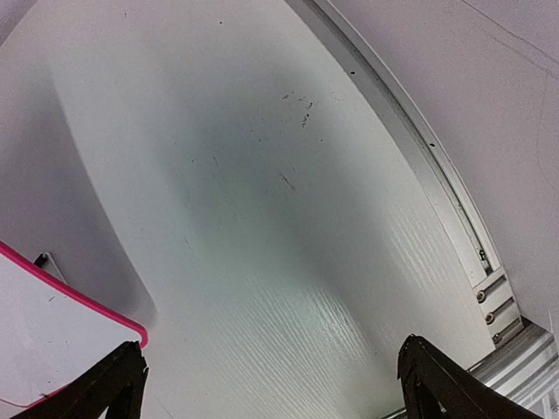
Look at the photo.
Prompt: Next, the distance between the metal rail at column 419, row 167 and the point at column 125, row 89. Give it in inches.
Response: 11.2

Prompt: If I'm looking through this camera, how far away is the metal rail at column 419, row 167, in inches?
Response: 9.2

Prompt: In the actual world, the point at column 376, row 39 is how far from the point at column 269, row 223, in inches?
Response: 7.2

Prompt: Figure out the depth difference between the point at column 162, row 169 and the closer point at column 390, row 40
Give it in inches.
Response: 2.1

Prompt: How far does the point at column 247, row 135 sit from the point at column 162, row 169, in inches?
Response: 3.3

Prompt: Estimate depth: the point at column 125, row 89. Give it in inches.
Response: 10.2

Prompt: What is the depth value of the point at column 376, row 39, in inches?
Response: 8.6

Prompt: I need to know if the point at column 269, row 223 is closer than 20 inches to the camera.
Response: yes

